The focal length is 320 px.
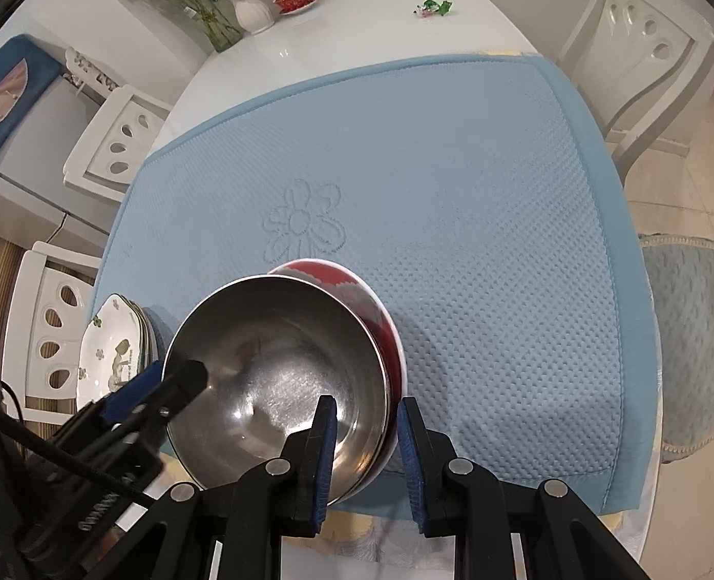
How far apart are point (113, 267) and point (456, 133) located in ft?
1.75

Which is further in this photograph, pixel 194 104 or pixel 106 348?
pixel 194 104

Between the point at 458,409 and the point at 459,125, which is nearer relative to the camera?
the point at 458,409

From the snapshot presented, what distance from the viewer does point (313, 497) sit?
0.06 m

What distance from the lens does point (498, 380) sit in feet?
0.63

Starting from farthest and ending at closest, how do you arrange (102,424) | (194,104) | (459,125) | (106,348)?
(194,104), (106,348), (459,125), (102,424)

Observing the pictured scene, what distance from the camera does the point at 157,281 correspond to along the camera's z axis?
35.0 centimetres

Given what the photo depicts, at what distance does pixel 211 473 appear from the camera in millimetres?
129

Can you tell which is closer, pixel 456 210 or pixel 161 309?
pixel 456 210

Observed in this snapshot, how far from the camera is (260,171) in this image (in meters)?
0.34

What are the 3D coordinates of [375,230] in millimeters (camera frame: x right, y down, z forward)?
(15, -50, 261)

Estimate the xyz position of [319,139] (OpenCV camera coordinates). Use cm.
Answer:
(-4.2, -17.0, 32.4)

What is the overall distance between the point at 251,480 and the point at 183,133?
65.6 centimetres

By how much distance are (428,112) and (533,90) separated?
12.8 cm

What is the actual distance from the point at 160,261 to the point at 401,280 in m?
0.32

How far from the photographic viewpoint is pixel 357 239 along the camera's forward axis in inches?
10.40

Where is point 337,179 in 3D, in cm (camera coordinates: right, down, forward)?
(-1.9, -10.7, 29.4)

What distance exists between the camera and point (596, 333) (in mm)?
176

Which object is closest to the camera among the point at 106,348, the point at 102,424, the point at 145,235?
the point at 102,424

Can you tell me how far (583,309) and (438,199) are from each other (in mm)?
145

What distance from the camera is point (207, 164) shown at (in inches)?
15.41

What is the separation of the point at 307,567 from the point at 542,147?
429 mm

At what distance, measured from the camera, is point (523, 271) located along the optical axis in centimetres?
21.0
